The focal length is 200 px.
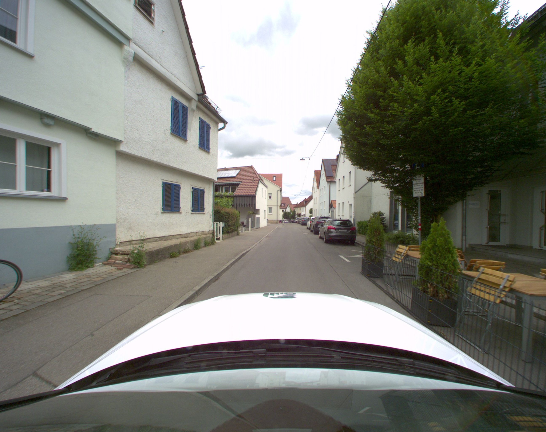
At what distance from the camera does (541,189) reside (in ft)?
23.2

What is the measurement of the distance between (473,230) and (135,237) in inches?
475

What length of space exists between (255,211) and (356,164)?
15737mm

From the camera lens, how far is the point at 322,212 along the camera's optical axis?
39.1m

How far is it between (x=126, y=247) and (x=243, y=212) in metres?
20.1

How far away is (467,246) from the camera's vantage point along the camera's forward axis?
25.7 feet

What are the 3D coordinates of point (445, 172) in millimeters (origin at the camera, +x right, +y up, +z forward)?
(5763, 1425, 6974)

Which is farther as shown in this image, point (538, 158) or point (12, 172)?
point (538, 158)

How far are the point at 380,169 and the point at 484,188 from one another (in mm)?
3869

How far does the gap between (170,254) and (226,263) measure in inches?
82.3

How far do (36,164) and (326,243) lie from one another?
1144 cm

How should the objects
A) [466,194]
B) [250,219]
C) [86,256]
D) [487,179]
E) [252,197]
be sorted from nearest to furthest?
[86,256], [487,179], [466,194], [250,219], [252,197]

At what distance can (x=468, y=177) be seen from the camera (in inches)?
310

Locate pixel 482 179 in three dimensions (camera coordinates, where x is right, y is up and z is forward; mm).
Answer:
(7310, 1244, 7245)

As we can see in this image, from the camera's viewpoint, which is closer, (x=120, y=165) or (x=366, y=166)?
(x=120, y=165)

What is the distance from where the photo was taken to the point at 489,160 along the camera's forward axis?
5909mm

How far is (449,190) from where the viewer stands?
26.6ft

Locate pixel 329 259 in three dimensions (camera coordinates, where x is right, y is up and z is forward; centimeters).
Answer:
(184, -156, 715)

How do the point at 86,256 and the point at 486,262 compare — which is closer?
the point at 486,262

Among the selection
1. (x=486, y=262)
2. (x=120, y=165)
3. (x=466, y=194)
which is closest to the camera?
(x=486, y=262)

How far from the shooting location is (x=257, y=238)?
559 inches

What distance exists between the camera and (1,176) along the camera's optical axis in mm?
4031

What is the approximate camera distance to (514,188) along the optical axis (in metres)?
7.74
